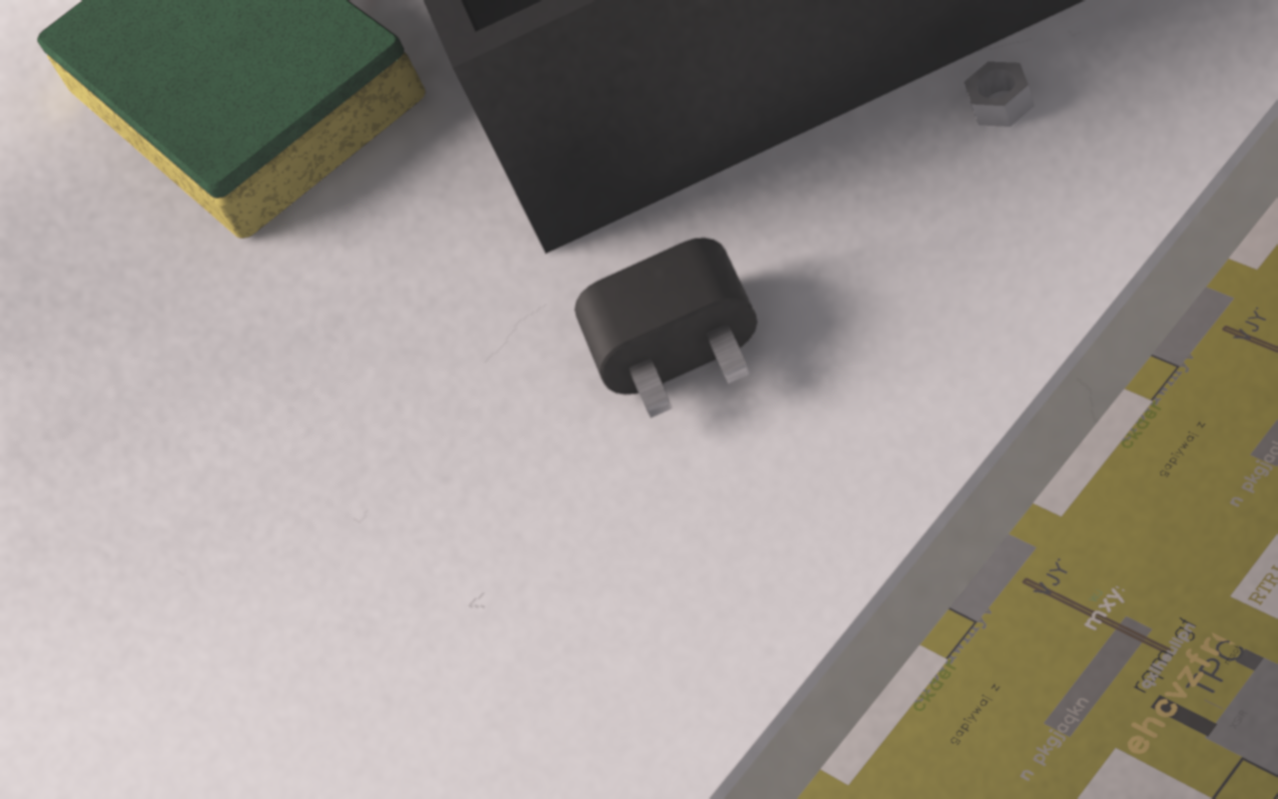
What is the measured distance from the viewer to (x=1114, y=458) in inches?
73.29

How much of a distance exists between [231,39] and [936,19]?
218 millimetres

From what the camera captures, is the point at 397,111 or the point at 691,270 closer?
the point at 691,270

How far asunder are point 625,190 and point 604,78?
41 mm

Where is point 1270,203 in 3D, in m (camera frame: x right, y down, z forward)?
(0.169, -0.053, 0.754)

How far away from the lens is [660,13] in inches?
29.13

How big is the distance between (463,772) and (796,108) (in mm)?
213

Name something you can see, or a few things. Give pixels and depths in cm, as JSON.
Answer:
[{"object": "plug", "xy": [667, 321], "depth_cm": 72.8}]

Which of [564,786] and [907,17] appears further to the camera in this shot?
[907,17]

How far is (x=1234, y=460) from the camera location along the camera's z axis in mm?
1831

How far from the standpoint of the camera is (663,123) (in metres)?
0.77

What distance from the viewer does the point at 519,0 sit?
852mm

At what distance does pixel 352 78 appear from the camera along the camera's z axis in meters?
0.82

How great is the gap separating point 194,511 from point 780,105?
195 millimetres

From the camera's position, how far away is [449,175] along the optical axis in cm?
81.8

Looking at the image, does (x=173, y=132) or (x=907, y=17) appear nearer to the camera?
(x=907, y=17)

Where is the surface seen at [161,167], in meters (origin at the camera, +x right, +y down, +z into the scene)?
(-0.144, -0.070, 0.850)

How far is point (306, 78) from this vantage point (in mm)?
826
